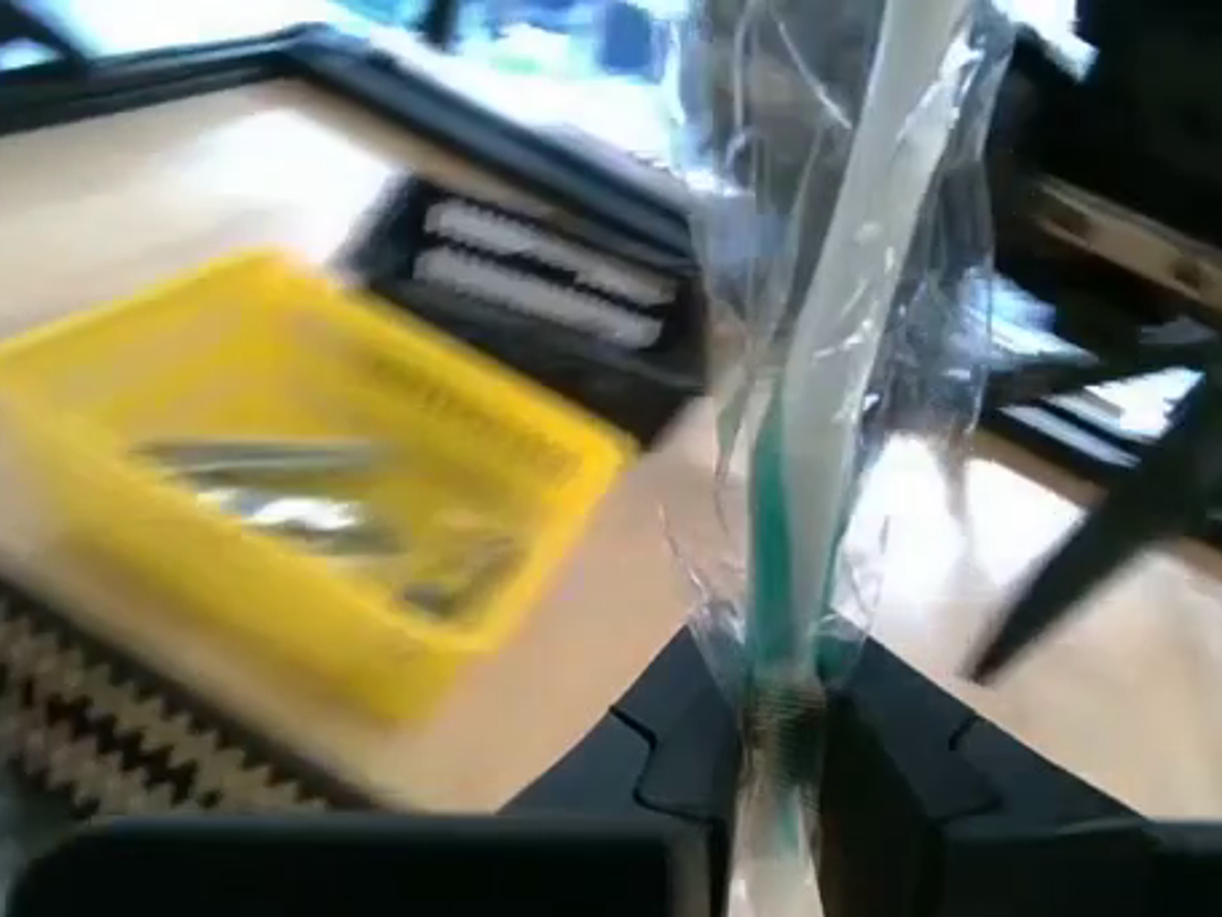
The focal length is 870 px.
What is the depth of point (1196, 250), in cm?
14.6
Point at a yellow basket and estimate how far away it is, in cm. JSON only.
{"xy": [245, 352], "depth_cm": 30.7}
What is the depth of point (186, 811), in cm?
18.8
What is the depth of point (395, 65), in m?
0.595
